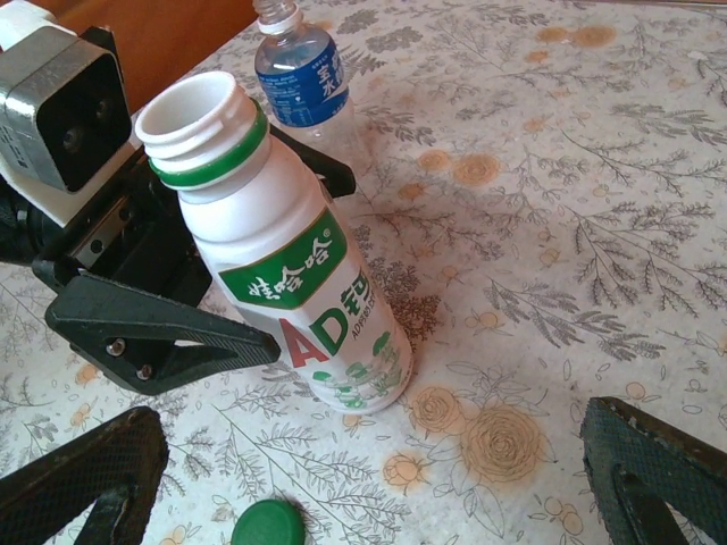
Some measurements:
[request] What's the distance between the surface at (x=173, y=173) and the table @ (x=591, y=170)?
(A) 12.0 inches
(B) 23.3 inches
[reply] A
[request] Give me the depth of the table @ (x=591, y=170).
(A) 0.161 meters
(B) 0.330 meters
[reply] B
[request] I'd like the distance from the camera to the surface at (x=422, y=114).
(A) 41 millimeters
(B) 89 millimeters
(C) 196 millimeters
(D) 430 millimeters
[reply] D
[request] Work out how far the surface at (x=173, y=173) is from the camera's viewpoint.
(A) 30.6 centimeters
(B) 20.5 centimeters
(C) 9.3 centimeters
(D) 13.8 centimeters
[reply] D
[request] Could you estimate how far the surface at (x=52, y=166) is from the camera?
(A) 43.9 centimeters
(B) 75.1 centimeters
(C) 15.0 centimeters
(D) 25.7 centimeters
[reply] C
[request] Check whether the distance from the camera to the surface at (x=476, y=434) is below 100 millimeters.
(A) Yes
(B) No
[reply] B
